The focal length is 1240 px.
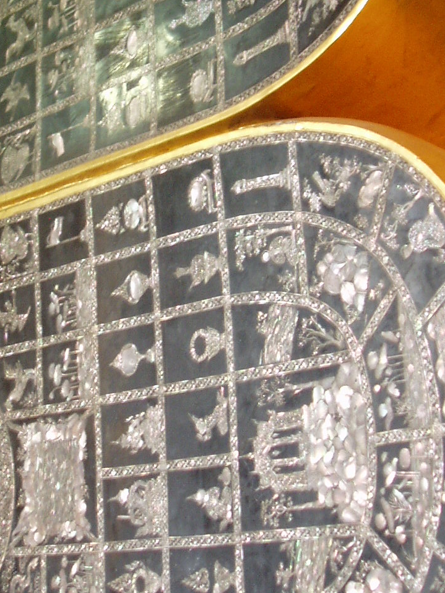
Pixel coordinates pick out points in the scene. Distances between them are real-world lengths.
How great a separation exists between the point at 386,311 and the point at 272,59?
0.60m

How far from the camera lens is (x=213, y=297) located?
7.98ft

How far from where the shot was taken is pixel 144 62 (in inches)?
107

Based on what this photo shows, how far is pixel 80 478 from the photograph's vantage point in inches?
104

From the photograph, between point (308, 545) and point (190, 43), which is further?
point (190, 43)

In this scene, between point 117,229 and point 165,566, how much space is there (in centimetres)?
71

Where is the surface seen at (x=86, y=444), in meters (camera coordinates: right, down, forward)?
(-0.29, 0.31, 2.65)

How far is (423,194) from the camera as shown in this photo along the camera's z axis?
6.78ft

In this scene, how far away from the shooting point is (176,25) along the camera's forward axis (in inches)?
104

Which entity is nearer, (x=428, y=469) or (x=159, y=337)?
(x=428, y=469)

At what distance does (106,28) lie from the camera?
283 cm

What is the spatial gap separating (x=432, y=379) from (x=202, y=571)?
628 mm

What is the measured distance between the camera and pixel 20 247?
2.95 metres

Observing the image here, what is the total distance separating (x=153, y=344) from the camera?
2.55 metres

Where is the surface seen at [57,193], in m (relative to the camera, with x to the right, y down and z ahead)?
(-0.38, -0.24, 2.86)

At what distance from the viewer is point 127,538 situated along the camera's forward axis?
8.30ft

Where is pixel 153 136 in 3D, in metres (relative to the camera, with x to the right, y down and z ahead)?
(-0.15, -0.34, 2.63)

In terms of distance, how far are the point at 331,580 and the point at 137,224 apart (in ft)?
2.83

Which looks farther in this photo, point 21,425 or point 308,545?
point 21,425

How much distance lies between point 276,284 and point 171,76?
593 millimetres

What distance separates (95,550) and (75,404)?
308 millimetres
